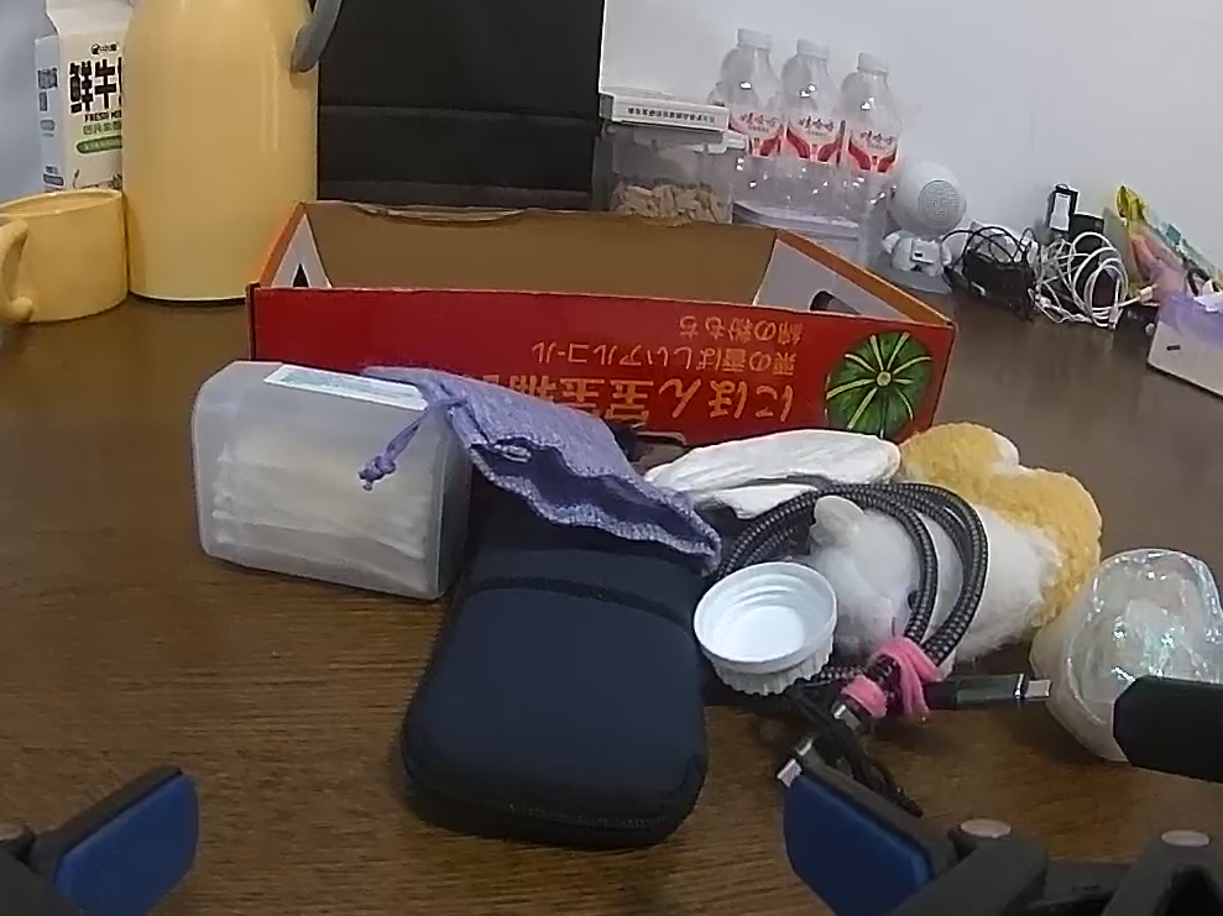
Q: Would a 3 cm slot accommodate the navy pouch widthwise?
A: no
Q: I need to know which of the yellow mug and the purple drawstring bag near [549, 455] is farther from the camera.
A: The more distant is the yellow mug.
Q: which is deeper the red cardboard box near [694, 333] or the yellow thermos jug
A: That's the yellow thermos jug.
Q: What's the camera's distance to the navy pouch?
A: Close to 21.8 cm.
